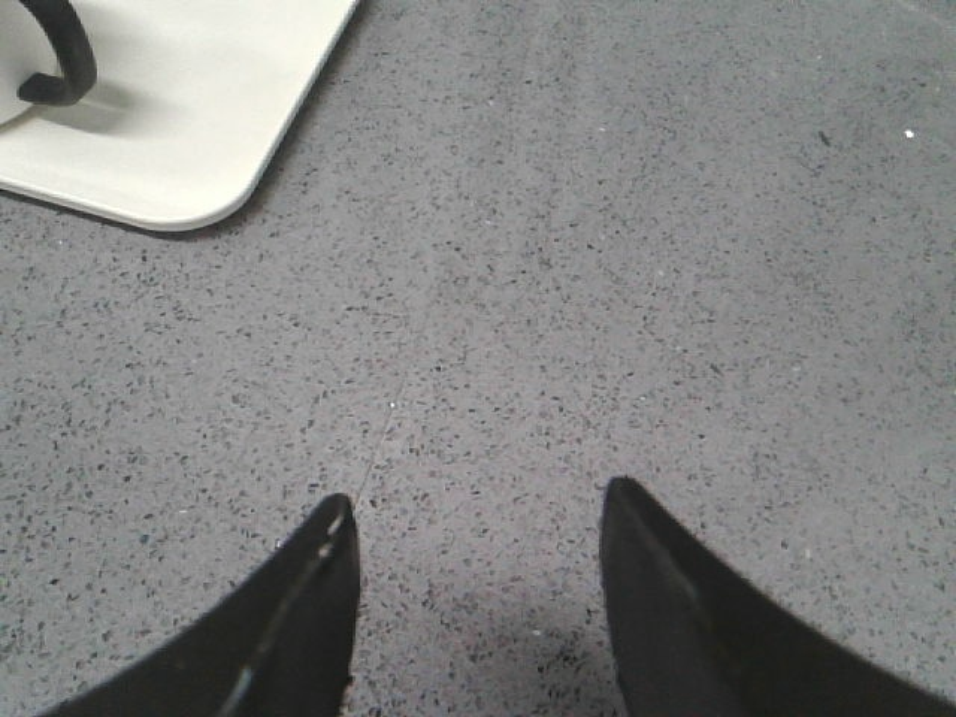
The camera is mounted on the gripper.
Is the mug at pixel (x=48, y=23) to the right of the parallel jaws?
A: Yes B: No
B
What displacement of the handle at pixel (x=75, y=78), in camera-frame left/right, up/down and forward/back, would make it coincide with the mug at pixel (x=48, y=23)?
left: 0.0 centimeters / up: 1.5 centimeters / back: 1.9 centimeters
